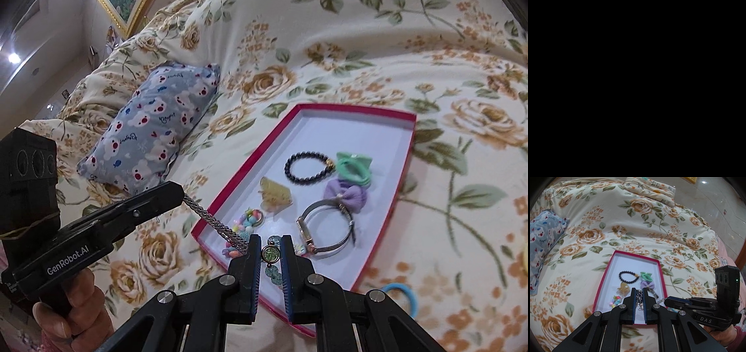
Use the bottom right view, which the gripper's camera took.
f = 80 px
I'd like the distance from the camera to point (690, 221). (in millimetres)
582 mm.
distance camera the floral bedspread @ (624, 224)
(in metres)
0.482 m.
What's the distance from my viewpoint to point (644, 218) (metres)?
0.507 m.
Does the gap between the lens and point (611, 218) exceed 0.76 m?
Nope.
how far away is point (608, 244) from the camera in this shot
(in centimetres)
44.7 cm.
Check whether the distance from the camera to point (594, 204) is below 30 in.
Yep.
